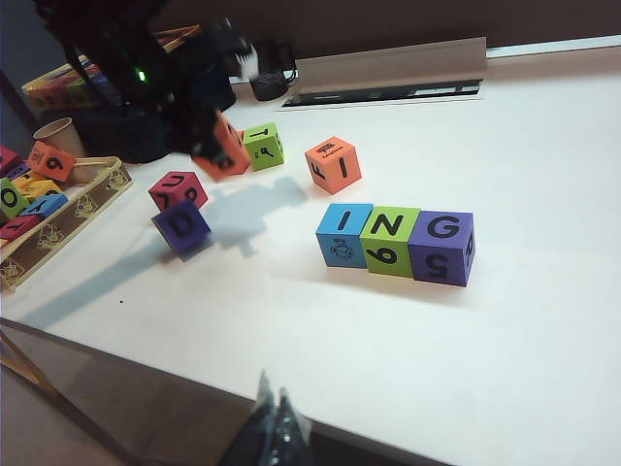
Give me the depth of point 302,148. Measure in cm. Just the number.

72.7

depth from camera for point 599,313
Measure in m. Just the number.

0.366

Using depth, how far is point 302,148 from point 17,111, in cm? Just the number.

264.3

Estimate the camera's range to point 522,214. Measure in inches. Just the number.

18.7

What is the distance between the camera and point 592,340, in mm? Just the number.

350

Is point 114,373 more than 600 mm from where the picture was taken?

Yes

